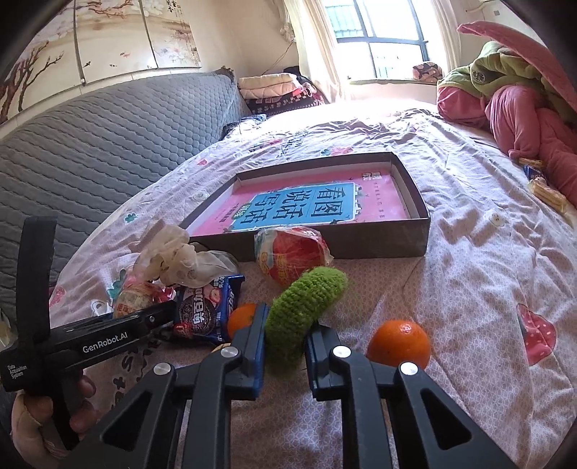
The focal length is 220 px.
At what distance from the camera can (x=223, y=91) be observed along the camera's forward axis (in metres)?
1.306

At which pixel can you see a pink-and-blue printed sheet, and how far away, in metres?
(306,205), 0.290 metres

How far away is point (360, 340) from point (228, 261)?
5.16 inches

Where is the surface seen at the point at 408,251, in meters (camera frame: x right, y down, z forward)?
(0.110, -0.001, 0.178)

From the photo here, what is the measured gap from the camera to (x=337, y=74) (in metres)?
1.887

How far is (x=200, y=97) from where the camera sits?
108.3 cm

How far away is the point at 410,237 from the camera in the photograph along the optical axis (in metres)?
0.169

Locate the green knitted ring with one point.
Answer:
(306,299)

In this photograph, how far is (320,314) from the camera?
101 millimetres

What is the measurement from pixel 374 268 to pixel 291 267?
0.082m

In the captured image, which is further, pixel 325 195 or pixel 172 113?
pixel 172 113

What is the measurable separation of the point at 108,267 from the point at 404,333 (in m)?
0.410

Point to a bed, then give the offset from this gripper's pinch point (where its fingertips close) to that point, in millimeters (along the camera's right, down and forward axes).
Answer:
(468, 252), offset (173, -37, 29)

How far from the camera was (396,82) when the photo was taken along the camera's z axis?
188.2 cm

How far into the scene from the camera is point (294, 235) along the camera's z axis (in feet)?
0.472

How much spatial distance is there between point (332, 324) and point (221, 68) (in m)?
2.201

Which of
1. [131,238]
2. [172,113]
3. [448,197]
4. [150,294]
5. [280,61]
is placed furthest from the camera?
[280,61]

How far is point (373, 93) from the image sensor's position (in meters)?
2.036

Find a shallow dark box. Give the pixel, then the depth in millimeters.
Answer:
[420, 231], 162 millimeters

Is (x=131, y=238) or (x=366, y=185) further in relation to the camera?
(x=131, y=238)

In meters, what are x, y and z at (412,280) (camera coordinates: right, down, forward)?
(0.102, 0.022, 0.158)
